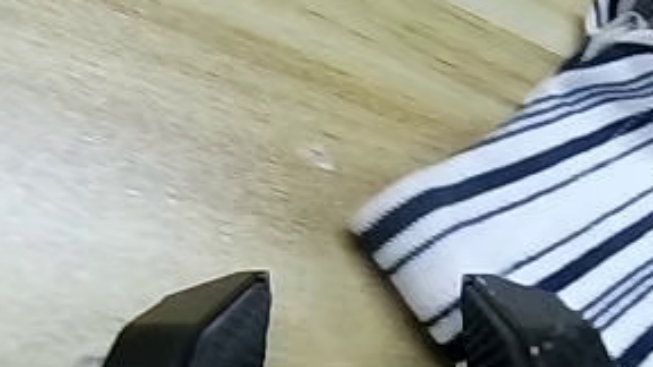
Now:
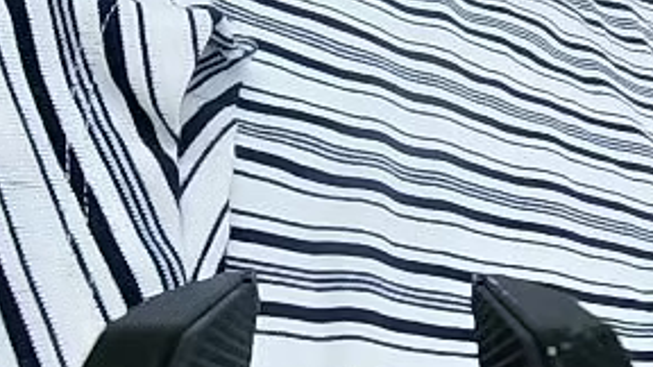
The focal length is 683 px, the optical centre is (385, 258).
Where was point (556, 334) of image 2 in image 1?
on the gripper
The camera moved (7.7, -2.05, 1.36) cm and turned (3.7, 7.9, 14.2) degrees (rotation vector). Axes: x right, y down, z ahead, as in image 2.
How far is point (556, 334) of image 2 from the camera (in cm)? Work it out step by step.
In image 1: it moves with the camera, so can't triangulate
Depth by eye ≈ 7.3 cm
